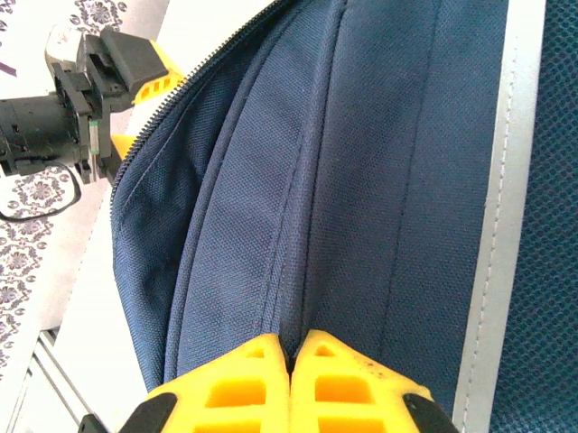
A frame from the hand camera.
Looking through the camera, the point at column 155, row 302 is about 126 millimetres away.
Relative to the point at column 228, row 142, the point at column 69, row 58 is further back by 178 millimetres.
The point at column 320, row 96 sits 101 millimetres from the camera.
In this image, the depth of the point at column 217, row 406 is roughly 66 millimetres.
